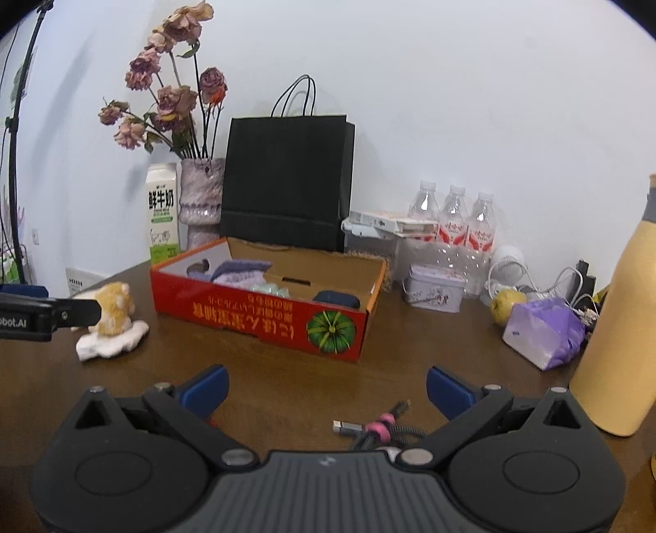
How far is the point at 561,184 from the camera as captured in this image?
19.29 inches

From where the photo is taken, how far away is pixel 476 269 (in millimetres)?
571

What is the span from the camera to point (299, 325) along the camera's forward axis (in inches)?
14.15

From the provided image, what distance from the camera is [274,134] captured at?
0.52 meters

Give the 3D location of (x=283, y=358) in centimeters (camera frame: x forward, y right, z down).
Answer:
(35.5, -5.4, 7.4)

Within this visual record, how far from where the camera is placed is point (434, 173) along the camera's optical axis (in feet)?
1.86

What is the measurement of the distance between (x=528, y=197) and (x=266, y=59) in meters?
0.67

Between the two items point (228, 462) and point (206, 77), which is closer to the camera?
point (228, 462)

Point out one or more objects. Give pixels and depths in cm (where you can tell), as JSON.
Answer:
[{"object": "purple packet", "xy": [541, 332], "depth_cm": 36.1}, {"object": "bundled cable", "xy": [377, 429]}, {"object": "small tin", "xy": [437, 289], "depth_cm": 51.6}, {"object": "red cardboard box", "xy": [263, 316], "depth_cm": 36.8}, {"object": "yellow pear", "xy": [506, 306], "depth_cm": 45.0}, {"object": "yellow thermos", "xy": [619, 349]}]

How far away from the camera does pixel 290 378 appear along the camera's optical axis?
1.060 ft

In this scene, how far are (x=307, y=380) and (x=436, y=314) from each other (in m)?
0.29

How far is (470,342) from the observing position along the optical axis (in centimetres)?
42.4

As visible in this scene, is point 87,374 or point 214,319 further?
point 214,319

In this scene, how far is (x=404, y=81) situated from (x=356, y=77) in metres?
0.10

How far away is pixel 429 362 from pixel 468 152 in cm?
44.1

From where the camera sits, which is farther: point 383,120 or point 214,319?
point 383,120

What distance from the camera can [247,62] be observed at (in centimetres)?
55.7

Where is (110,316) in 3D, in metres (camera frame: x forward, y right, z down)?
(0.315, -0.279, 0.026)
